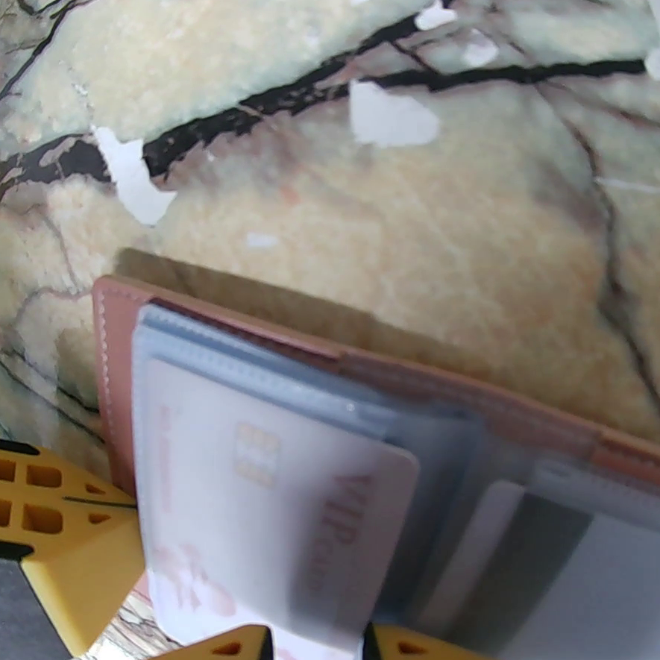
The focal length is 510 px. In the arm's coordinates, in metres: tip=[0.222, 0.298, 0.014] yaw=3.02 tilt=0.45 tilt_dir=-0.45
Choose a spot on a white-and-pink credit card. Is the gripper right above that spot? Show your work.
White-and-pink credit card: at (338, 506)
Where the gripper would land: (335, 603)
Error right in the image ≈ 0.001 m
Error up in the image ≈ 0.025 m
Image right, in the arm's axes = (cos(yaw), sin(yaw)) = (cos(3.02), sin(3.02)) = (-0.993, 0.121)
Image up, in the arm's axes = (-sin(yaw), cos(yaw)) = (-0.121, -0.993)
Move = error right × image right + error up × image up = 0.001 × (-0.993, 0.121) + 0.025 × (-0.121, -0.993) = (-0.004, -0.025) m
New position = tip + move = (0.222, 0.298) + (-0.004, -0.025) = (0.218, 0.273) m
Length of the move = √((-0.004)² + (-0.025)²) = 0.025 m
Lined up (within 0.02 m)? 0.025 ≥ 0.02, so no
